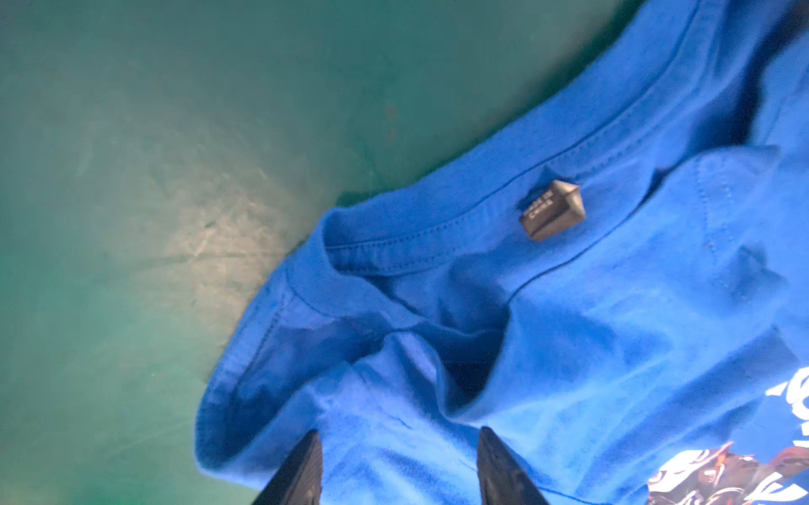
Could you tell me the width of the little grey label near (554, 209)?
To grasp the little grey label near (554, 209), the gripper must open about 1.4 centimetres.
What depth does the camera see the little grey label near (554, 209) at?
From the viewpoint of this photo, the little grey label near (554, 209) is 9.6 centimetres away.
